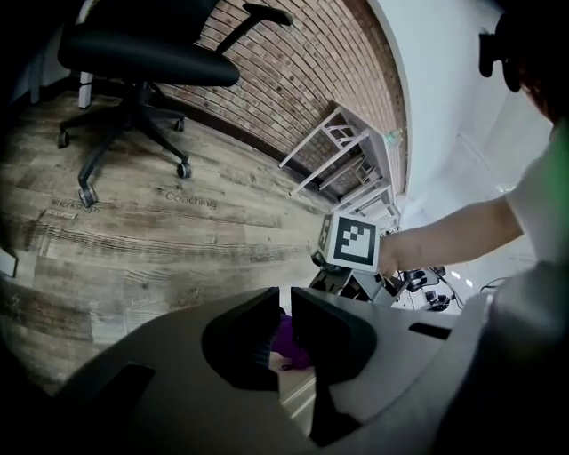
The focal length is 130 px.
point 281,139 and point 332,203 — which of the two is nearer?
point 281,139

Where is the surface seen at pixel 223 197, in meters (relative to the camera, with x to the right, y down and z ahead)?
(-0.286, -0.115, 0.591)

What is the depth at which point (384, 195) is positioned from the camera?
195.7 centimetres

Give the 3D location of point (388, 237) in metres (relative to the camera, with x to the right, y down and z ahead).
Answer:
(0.160, 0.024, 0.178)

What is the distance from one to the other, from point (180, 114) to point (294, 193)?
0.924m

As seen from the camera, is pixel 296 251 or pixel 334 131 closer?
pixel 296 251

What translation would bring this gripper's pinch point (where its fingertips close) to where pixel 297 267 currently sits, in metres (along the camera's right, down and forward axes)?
(0.057, 0.190, 0.586)

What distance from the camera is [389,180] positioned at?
1.055 metres

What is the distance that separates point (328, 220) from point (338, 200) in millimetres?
2174

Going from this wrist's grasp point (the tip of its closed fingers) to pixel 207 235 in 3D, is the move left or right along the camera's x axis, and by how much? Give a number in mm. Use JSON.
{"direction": "left", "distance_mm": 292}

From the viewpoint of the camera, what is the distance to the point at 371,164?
125.9 centimetres

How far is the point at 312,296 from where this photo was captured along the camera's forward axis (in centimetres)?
8.5

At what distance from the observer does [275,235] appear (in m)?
0.709

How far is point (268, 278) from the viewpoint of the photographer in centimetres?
54.1

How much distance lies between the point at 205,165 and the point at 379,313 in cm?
78.9

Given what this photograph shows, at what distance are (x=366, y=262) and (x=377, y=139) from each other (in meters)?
0.889

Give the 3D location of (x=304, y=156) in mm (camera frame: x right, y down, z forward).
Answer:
(198, -675, 1299)

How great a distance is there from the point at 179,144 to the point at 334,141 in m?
0.937

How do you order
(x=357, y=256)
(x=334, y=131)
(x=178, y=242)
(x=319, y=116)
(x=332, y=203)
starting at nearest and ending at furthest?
(x=357, y=256), (x=178, y=242), (x=319, y=116), (x=334, y=131), (x=332, y=203)

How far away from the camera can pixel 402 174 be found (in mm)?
2060

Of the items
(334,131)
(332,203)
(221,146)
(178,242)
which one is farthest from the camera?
(332,203)

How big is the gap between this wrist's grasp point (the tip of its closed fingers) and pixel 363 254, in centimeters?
9.1

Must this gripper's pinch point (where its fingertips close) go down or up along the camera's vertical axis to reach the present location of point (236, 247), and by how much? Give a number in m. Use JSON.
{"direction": "down", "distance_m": 0.046}

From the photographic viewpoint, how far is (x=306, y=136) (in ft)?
3.588

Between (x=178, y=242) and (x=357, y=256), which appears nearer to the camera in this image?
(x=357, y=256)

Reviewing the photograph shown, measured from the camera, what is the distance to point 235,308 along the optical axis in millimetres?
65

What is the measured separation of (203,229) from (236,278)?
215mm
